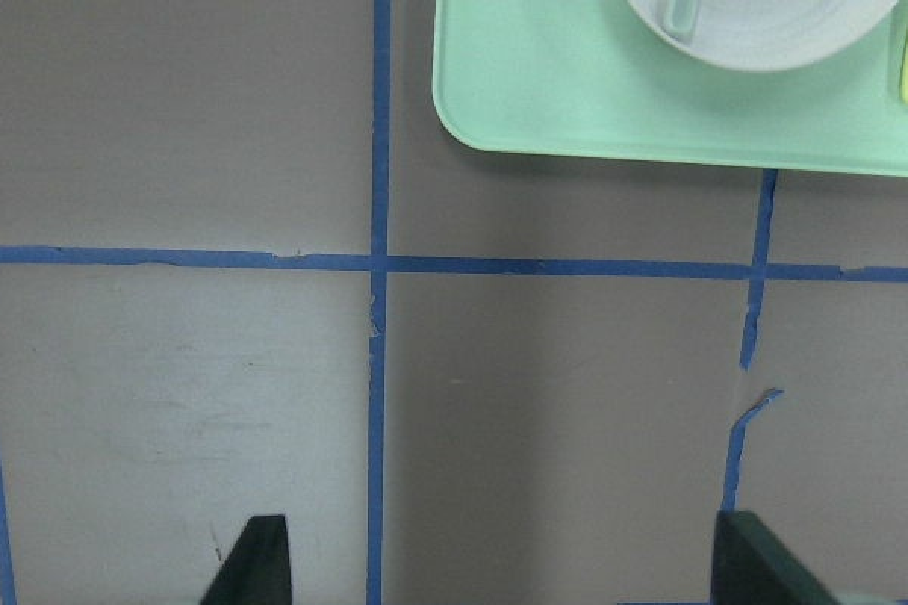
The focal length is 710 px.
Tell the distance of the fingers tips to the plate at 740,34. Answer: 36.8cm
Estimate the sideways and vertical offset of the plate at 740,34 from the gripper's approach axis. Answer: right by 15.0cm and up by 17.1cm
